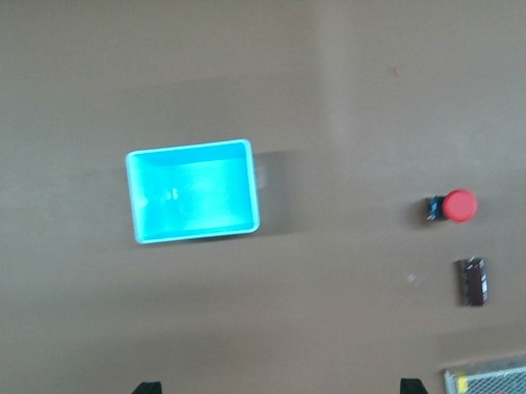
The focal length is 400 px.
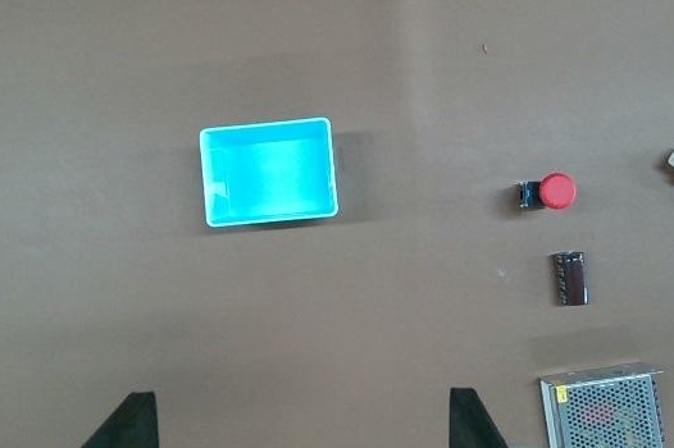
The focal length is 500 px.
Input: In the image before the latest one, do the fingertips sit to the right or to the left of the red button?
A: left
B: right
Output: A
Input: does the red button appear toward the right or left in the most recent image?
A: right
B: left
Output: A
